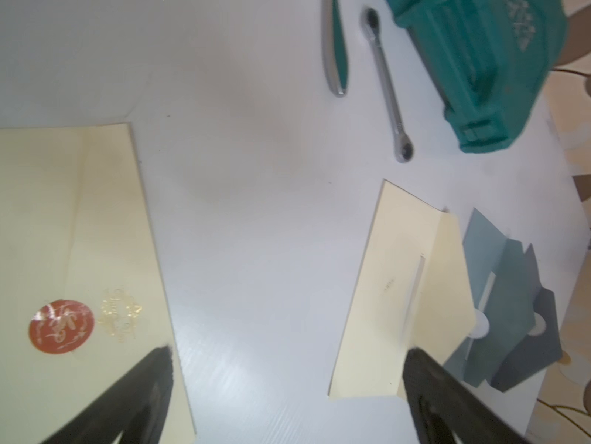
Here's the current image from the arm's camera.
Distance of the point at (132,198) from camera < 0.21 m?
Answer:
Yes.
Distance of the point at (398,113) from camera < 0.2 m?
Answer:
No.
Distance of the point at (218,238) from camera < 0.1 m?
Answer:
No.
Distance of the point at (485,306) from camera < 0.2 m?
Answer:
No.
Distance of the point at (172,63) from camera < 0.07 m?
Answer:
No.
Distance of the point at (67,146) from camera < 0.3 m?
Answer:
Yes.
